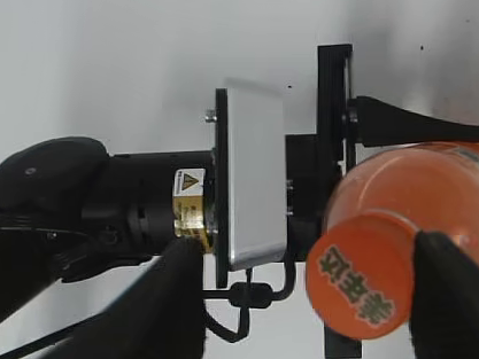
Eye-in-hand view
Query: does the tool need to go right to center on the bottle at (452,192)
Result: Yes.
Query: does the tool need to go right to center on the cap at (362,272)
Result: Yes.
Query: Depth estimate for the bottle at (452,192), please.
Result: Looks like 0.17 meters.
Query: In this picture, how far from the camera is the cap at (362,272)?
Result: Its depth is about 0.14 meters.
